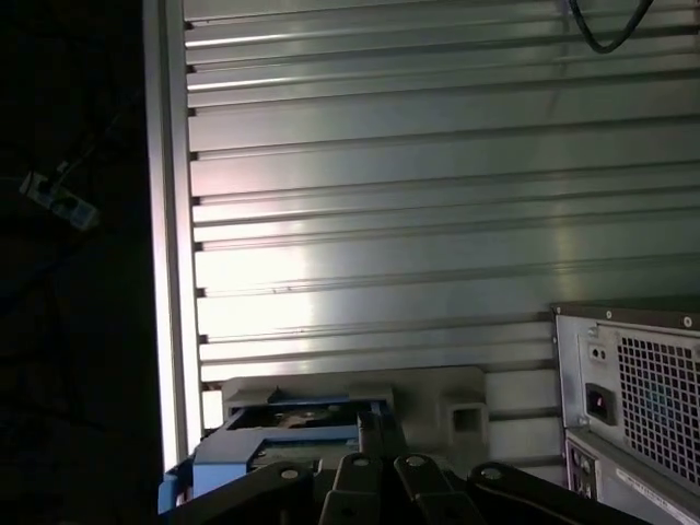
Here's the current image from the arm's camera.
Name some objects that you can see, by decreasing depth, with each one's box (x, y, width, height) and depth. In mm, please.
black cable: [43, 89, 100, 102], 1227 mm
white power strip: [20, 173, 80, 58], 1214 mm
black cable: [0, 234, 91, 84], 1202 mm
black cable: [43, 276, 42, 144], 1196 mm
black cable: [0, 396, 108, 36], 1190 mm
blue and gray plastic device: [159, 392, 230, 122], 248 mm

